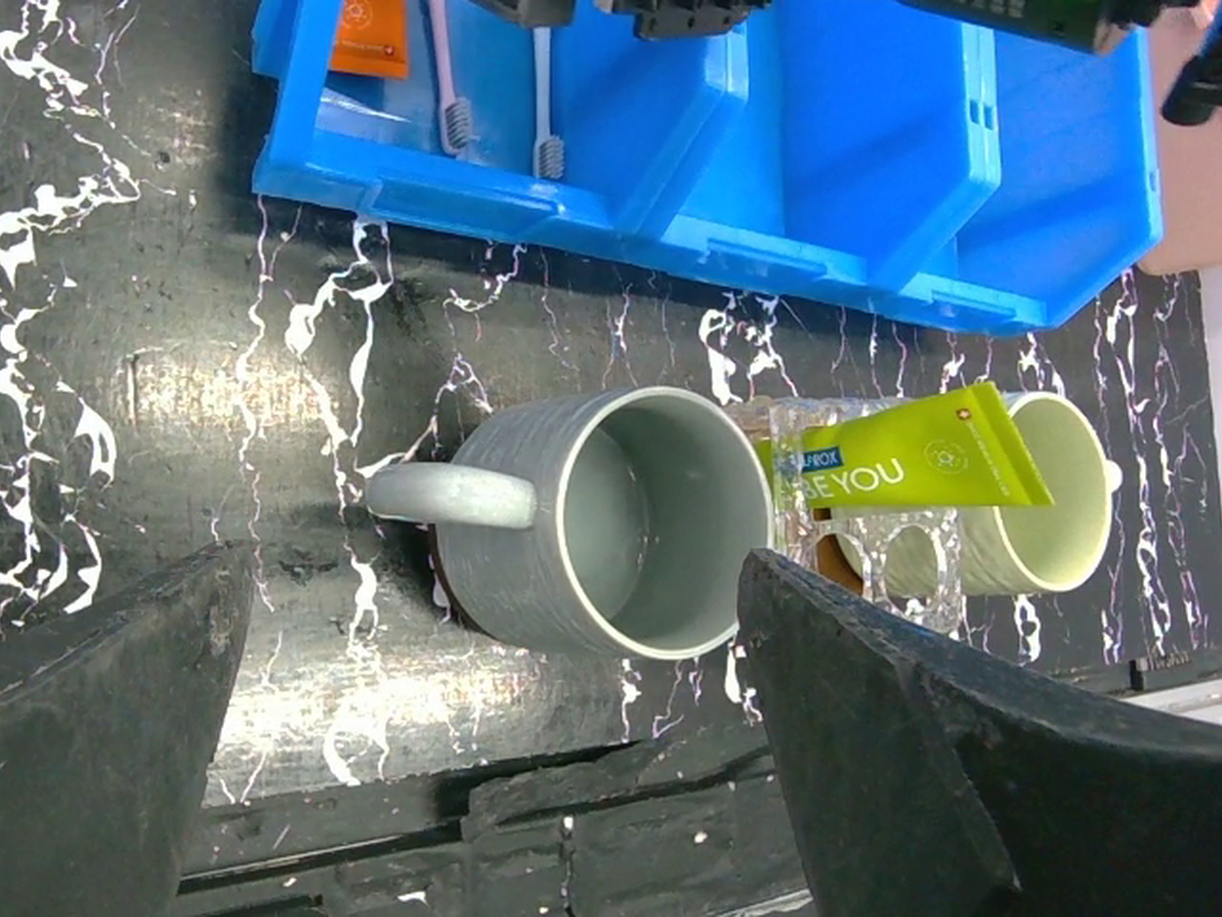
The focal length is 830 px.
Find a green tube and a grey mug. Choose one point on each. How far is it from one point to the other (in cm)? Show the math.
Green tube: at (932, 453), depth ≈ 27.3 cm
Grey mug: at (594, 507), depth ≈ 35.8 cm
Offset across the image ≈ 10.6 cm
Depth offset = 35.8 - 27.3 = 8.5 cm
Distance = sqrt(offset across the image^2 + depth offset^2) = sqrt(10.6^2 + 8.5^2) = 13.6 cm
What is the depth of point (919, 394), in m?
0.51
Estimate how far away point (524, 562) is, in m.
0.27
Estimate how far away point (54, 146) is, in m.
0.30
